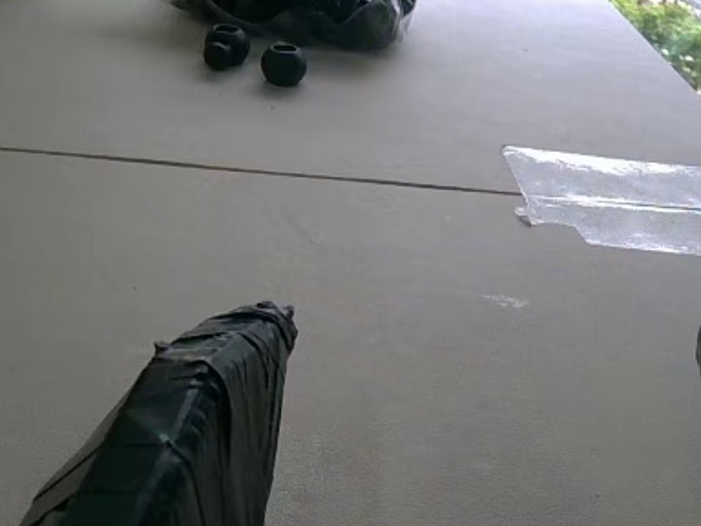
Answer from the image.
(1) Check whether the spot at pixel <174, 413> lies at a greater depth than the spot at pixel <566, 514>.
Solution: No
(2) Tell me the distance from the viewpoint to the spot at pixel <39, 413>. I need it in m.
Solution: ~0.19 m
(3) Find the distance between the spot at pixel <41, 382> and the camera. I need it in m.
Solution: ~0.20 m
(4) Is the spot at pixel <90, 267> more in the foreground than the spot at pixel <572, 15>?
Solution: Yes
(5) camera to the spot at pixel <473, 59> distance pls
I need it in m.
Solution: ~0.47 m
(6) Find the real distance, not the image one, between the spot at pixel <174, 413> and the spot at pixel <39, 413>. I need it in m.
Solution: ~0.15 m
